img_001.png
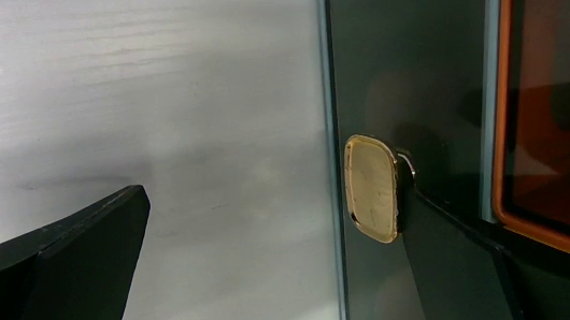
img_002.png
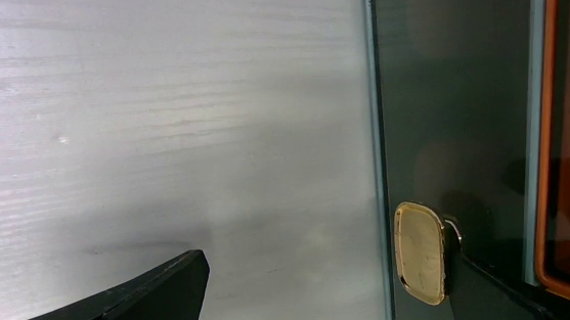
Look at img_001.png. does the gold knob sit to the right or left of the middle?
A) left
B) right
B
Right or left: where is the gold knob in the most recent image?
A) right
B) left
A
